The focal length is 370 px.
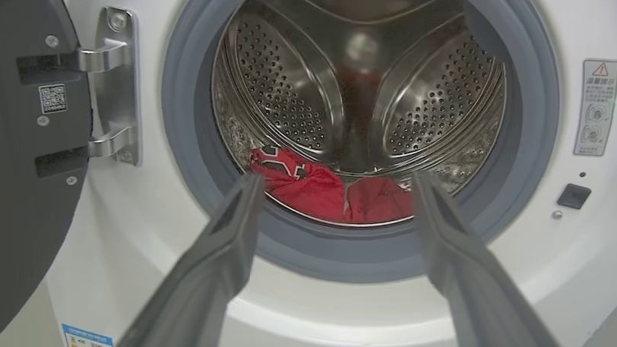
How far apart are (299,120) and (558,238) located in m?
0.522

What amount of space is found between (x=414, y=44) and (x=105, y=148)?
0.521m

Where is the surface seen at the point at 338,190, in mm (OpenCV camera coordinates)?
(43, 24, 549)

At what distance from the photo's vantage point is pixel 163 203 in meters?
0.396

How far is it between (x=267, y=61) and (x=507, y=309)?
70.1 centimetres

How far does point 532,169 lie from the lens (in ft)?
1.010

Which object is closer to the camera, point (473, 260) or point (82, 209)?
point (473, 260)

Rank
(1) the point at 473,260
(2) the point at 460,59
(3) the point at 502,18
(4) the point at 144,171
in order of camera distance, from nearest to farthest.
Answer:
(1) the point at 473,260 < (3) the point at 502,18 < (4) the point at 144,171 < (2) the point at 460,59

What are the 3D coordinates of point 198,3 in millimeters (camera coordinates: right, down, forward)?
(-84, -130, 288)

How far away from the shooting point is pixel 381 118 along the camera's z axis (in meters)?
0.729

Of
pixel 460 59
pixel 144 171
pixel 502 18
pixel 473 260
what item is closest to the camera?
pixel 473 260

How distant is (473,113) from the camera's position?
2.287 feet

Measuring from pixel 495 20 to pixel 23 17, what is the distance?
0.315 m

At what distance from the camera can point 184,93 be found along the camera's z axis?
0.330 metres

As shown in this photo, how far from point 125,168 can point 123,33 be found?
0.133 meters

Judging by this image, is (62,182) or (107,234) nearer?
(62,182)

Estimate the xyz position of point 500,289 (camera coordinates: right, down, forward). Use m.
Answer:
(0.034, 0.021, 0.065)

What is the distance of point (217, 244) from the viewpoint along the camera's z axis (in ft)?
0.281

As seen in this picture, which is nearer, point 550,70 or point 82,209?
point 550,70

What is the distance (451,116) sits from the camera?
0.707m

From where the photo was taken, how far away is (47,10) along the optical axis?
248 millimetres

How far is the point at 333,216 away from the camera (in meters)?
0.520

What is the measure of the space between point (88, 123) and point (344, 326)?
13.22 inches
